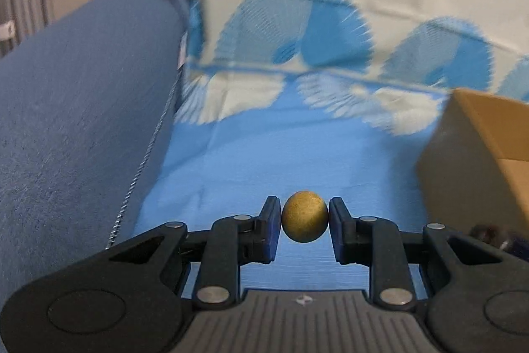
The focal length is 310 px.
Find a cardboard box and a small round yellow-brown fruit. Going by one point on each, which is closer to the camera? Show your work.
Cardboard box: at (516, 166), depth ≈ 42.5 cm
Small round yellow-brown fruit: at (304, 218), depth ≈ 13.4 cm
Compare the depths: 13.4 < 42.5
Answer: small round yellow-brown fruit
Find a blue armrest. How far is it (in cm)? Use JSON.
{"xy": [76, 111], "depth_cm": 20.2}
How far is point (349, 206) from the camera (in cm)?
36.2
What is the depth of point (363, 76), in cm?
57.1
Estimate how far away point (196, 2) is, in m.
0.467
